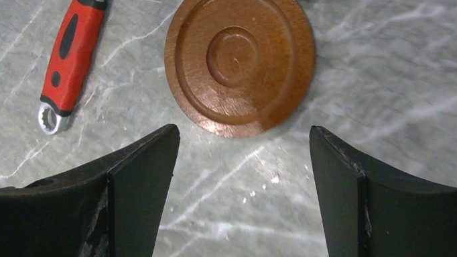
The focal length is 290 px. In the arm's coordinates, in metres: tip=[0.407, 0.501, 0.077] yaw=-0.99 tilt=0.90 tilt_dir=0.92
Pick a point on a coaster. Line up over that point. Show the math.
Coaster: pixel (240, 43)
Spot straight below the gripper: (272, 121)
Error right in the picture: about -0.023 m
Error up in the picture: about 0.051 m
Picture right, in the arm's axes = (cos(yaw), sin(yaw)) = (cos(-0.99), sin(-0.99)) = (0.549, -0.836)
Picture up, in the arm's axes = (-sin(yaw), cos(yaw)) = (0.836, 0.549)
Move = error right * picture right + error up * picture up = -0.023 * (0.549, -0.836) + 0.051 * (0.836, 0.549) = (0.030, 0.047) m
Target = tip + move = (0.407, 0.501) + (0.030, 0.047) = (0.437, 0.548) m
Length of the move = sqrt(0.030^2 + 0.047^2) = 0.056 m
Lined up already (within 0.02 m)? 0.056 >= 0.02, so no
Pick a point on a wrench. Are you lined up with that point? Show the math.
Wrench: pixel (79, 31)
Spot straight below the gripper: (272, 121)
Error right in the picture: about -0.166 m
Error up in the picture: about 0.067 m
Picture right, in the arm's axes = (cos(yaw), sin(yaw)) = (cos(-0.99), sin(-0.99)) = (0.549, -0.836)
Picture up, in the arm's axes = (-sin(yaw), cos(yaw)) = (0.836, 0.549)
Move = error right * picture right + error up * picture up = -0.166 * (0.549, -0.836) + 0.067 * (0.836, 0.549) = (-0.035, 0.176) m
Target = tip + move = (0.407, 0.501) + (-0.035, 0.176) = (0.372, 0.677) m
Length of the move = sqrt((-0.035)^2 + 0.176^2) = 0.179 m
Lined up (within 0.02 m)? 0.179 >= 0.02, so no
